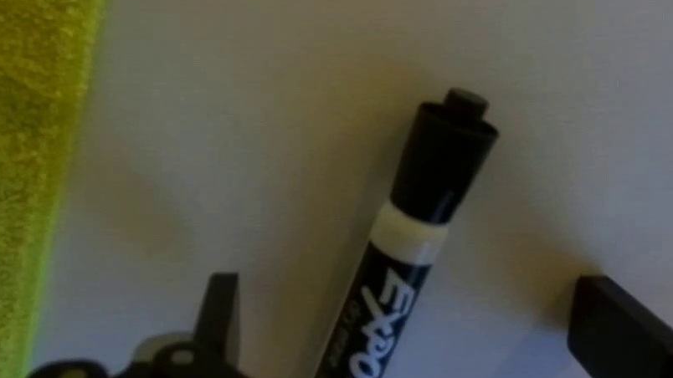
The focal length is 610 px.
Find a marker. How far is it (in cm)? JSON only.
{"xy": [452, 135], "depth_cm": 13.2}
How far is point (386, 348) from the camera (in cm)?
16.0
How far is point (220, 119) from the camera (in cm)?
15.3
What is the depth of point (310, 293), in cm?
17.3
